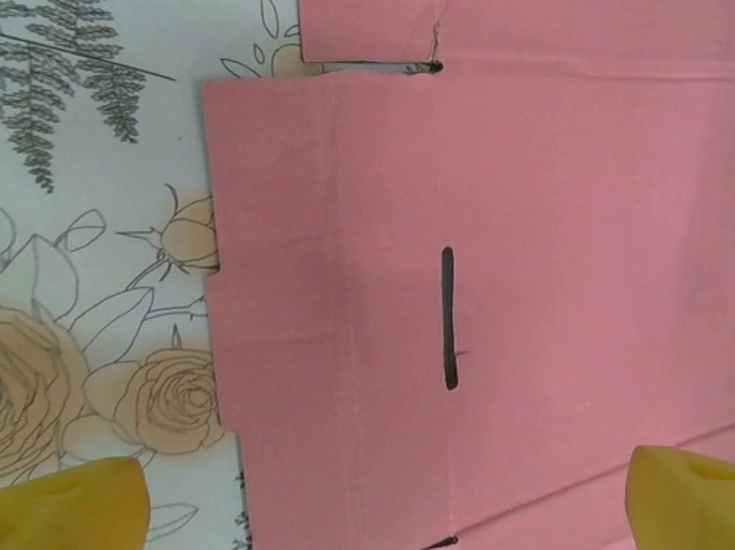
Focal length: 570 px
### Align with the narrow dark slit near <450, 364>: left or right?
right

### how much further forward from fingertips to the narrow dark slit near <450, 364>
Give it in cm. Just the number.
6.6

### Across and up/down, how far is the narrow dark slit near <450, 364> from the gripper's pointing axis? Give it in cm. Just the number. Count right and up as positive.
[2.0, -2.4]

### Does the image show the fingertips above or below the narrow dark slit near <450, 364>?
below

